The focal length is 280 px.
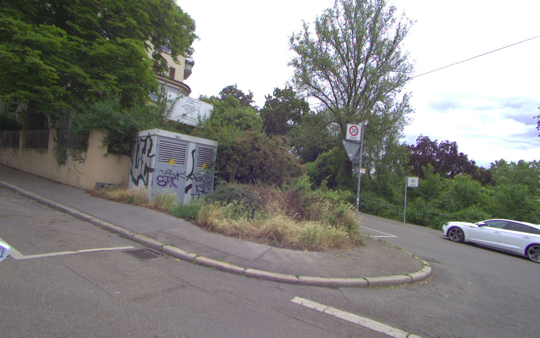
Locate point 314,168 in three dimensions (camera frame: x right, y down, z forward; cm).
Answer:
(469, -82, 3049)

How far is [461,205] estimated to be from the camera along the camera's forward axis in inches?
666

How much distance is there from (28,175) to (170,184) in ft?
25.0

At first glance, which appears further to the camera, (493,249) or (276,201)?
(493,249)

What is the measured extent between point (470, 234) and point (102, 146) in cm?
1547

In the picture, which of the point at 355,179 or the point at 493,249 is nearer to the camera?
the point at 493,249

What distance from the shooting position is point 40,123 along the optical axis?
48.9ft

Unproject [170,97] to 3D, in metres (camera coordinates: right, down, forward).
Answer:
(-4.40, -3.31, 12.05)

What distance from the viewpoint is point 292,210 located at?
838 cm

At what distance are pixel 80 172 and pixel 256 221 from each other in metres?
7.56

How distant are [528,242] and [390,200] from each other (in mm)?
12455

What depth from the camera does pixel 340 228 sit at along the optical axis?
24.8 feet

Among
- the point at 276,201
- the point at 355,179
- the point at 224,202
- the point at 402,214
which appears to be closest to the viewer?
the point at 224,202

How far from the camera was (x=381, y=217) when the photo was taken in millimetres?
20273

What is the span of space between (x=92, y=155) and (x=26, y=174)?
4.62m

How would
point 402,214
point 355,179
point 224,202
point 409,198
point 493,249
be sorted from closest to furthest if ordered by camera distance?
1. point 224,202
2. point 493,249
3. point 402,214
4. point 409,198
5. point 355,179

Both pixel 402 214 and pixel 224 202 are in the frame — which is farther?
pixel 402 214

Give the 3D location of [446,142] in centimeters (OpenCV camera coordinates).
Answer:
(2133, -397, 3386)

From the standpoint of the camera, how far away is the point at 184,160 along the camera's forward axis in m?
10.2

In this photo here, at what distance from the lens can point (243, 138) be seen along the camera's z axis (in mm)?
11554

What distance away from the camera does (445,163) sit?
110 feet

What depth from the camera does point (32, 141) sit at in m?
13.0

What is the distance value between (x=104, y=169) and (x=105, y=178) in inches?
13.3
